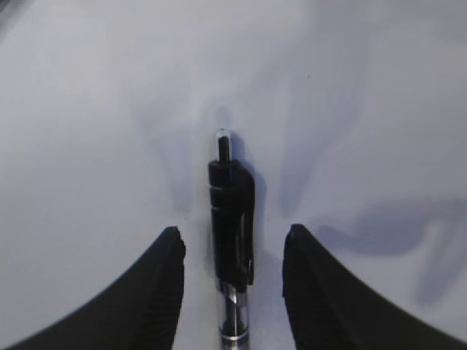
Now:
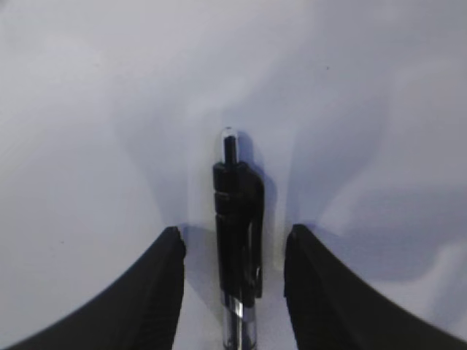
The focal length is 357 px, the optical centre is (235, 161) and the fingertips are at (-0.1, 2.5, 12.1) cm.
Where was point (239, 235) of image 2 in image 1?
[232, 226]
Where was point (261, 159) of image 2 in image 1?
[252, 157]
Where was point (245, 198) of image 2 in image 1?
[238, 192]
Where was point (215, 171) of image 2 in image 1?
[210, 168]
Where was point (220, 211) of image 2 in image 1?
[215, 204]
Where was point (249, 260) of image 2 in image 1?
[241, 249]
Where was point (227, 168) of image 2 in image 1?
[221, 165]
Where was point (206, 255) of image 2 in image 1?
[202, 245]
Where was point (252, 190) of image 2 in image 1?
[243, 185]
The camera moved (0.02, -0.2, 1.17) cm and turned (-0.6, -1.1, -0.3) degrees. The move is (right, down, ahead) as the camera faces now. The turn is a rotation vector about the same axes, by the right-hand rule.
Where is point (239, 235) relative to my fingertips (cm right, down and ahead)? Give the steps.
In image 1: (232, 226)
Lens distortion: small
Corrected for the turn = (232, 226) rotated by (0.6, 1.1, 0.3) degrees = (239, 222)
Disparity in y = 222 − 235 = -13 px
Pixels from centre = 222 − 161 = 61 px
Depth = (focal length × move down − pixels from centre × move ahead) / disparity = (357 × (-0.2) − 61 × 1.17) / (-13) = (-71.4 − 71.37) / (-13) = -142.77 / (-13) = 11.0 cm
Right of the camera = (x − centre x) × depth / focal length = (239 − 235) × 11.0 / 357 = 0.1 cm
Down from the camera = (y − centre y) × depth / focal length = (235 − 161) × 11.0 / 357 = 2.3 cm
Offset = (right, down, depth) − fingertips = (0.1, 2.3, 11.0) − (-0.1, 2.5, 12.1) = (0.2, -0.2, -1.1) cm
Between the fingers? yes
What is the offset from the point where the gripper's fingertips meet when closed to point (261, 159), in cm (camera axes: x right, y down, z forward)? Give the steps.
In image 1: (252, 157)
Lens distortion: small
Corrected for the turn = (252, 157) rotated by (0.6, 1.1, 0.3) degrees = (259, 153)
Disparity in y = 153 − 159 = -6 px, too small to triangulate
Depth ≈ 11.7 cm
Right of the camera = (x − centre x) × depth / focal length = (261 − 235) × 11.7 / 357 = 0.9 cm
Down from the camera = (y − centre y) × depth / focal length = (159 − 161) × 11.7 / 357 = -0.1 cm
Offset = (right, down, depth) − fingertips = (0.9, -0.1, 11.7) − (-0.1, 2.5, 12.1) = (1.0, -2.6, -0.4) cm
Between the fingers? no
